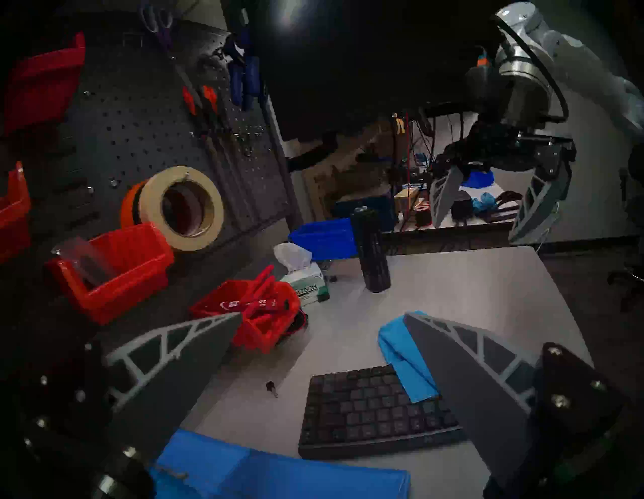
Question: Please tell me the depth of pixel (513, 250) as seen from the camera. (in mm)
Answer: It's 580 millimetres away.

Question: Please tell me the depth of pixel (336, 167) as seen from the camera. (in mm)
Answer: It's 1269 millimetres away.

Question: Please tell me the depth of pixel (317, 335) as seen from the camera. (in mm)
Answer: It's 500 millimetres away.

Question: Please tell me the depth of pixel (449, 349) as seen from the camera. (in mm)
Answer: It's 79 millimetres away.

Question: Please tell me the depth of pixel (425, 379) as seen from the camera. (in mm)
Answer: It's 314 millimetres away.

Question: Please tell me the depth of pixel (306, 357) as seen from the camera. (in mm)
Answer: It's 450 millimetres away.

